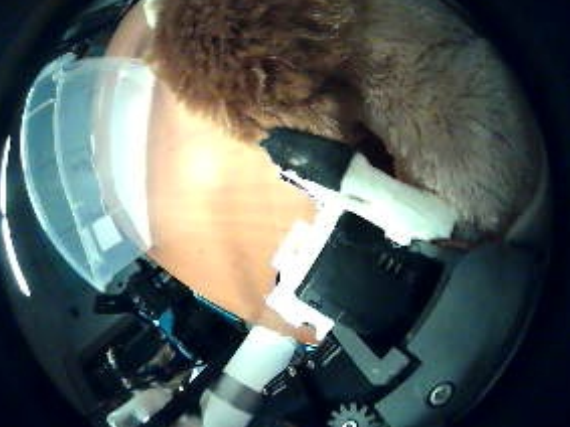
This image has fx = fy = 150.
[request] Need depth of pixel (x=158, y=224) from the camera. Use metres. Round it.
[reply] 0.21
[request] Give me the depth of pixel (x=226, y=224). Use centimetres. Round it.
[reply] 13
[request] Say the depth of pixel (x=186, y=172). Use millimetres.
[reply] 127
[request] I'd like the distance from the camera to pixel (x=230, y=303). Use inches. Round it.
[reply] 8
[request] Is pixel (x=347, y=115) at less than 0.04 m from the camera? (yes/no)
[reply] No.
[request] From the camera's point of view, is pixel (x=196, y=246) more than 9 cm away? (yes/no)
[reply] Yes.
